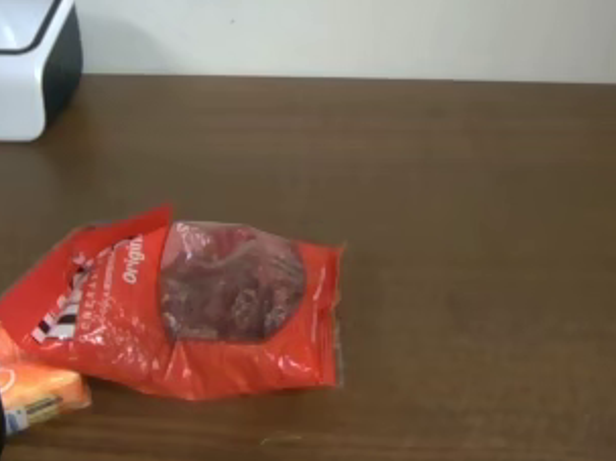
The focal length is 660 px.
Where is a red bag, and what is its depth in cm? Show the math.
Pixel: (181, 311)
Edge pixels: (26, 274), (334, 338)
Size in the image = sqrt((334 - 26)^2 + (338 - 274)^2) = 315 px
Actual size ≈ 14.3 cm
Depth = focal length * actual size / size in the image = 660 * 14.3 / 315 = 30.0 cm
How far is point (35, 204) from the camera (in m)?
0.439
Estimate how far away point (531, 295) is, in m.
0.366
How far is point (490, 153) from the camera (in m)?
0.506
